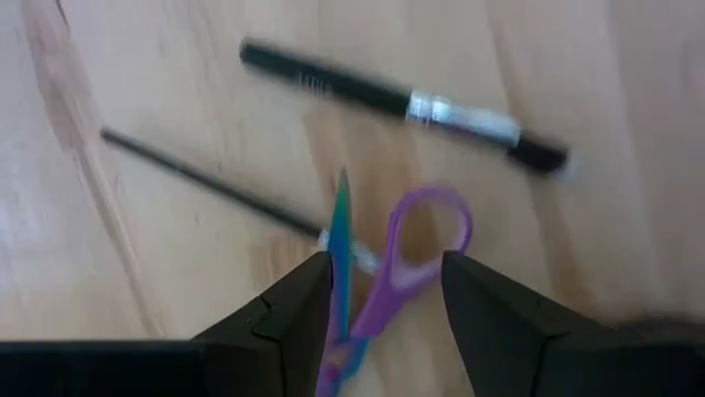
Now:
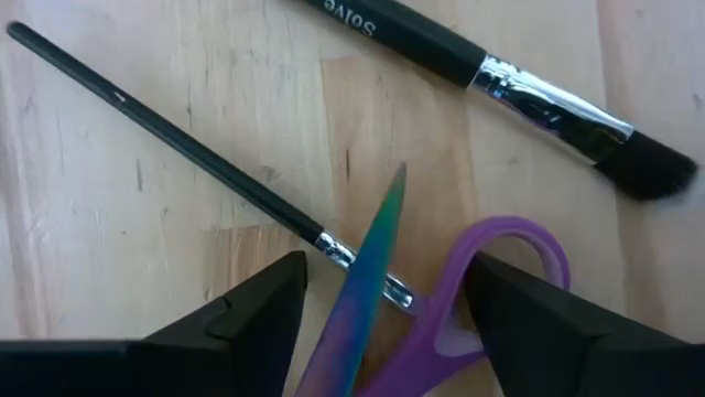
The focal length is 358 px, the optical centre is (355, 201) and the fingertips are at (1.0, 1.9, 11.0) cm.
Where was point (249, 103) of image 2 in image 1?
[258, 152]
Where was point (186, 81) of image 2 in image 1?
[214, 145]
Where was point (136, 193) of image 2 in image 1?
[195, 226]
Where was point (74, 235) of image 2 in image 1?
[159, 255]
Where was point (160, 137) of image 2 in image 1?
[206, 187]
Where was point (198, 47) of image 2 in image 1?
[218, 121]
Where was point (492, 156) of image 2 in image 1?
[433, 160]
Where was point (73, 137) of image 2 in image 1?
[149, 197]
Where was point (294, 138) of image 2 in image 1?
[292, 171]
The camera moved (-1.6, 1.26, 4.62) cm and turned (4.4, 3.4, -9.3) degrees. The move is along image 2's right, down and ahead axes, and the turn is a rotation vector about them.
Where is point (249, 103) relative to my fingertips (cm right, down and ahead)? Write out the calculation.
Same point in image 1: (258, 152)
Lens distortion: small
Without the rotation = (258, 152) rotated by (-4.4, -3.4, 9.3) degrees = (243, 162)
Disparity in y = 162 − 103 = 59 px
Pixels from centre = 162 − 201 = -39 px
Depth = (focal length × move down − pixels from centre × move ahead) / disparity = (358 × 1.26 − (-39) × 4.62) / 59 = (451.08 − (-180.18)) / 59 = 631.26 / 59 = 10.7 cm
Right of the camera = (x − centre x) × depth / focal length = (249 − 355) × 10.7 / 358 = -3.2 cm
Down from the camera = (y − centre y) × depth / focal length = (103 − 201) × 10.7 / 358 = -2.9 cm
Offset = (right, down, depth) − fingertips = (-3.2, -2.9, 10.7) − (1.0, 1.9, 11.0) = (-4.2, -4.8, -0.3) cm
Is that point where the fingertips would close? no
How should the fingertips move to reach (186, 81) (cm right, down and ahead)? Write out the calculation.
Same point in image 1: (214, 145)
Lens distortion: small
Without the rotation = (214, 145) rotated by (-4.4, -3.4, 9.3) degrees = (200, 148)
Disparity in y = 148 − 81 = 67 px
Pixels from centre = 148 − 201 = -53 px
Depth = (focal length × move down − pixels from centre × move ahead) / disparity = (358 × 1.26 − (-53) × 4.62) / 67 = (451.08 − (-244.86)) / 67 = 695.94 / 67 = 10.4 cm
Right of the camera = (x − centre x) × depth / focal length = (186 − 355) × 10.4 / 358 = -4.9 cm
Down from the camera = (y − centre y) × depth / focal length = (81 − 201) × 10.4 / 358 = -3.5 cm
Offset = (right, down, depth) − fingertips = (-4.9, -3.5, 10.4) − (1.0, 1.9, 11.0) = (-5.9, -5.4, -0.6) cm
Is that point where the fingertips would close? no
